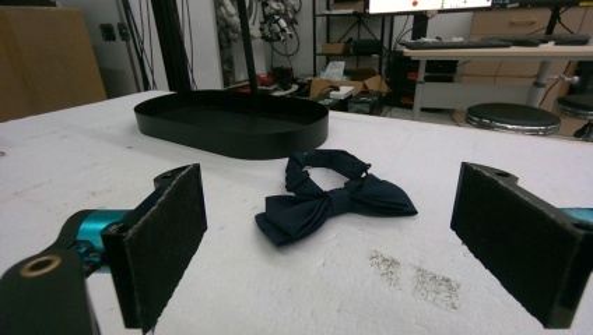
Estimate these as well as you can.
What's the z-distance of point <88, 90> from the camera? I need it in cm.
About 177 centimeters.
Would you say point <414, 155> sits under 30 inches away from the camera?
Yes.
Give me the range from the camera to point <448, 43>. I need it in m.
Roughly 1.38 meters from the viewpoint.
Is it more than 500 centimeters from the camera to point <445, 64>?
No.
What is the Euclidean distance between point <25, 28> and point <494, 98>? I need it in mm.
Just about 2432 millimeters.
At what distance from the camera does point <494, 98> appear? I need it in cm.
I'd say 165 centimeters.
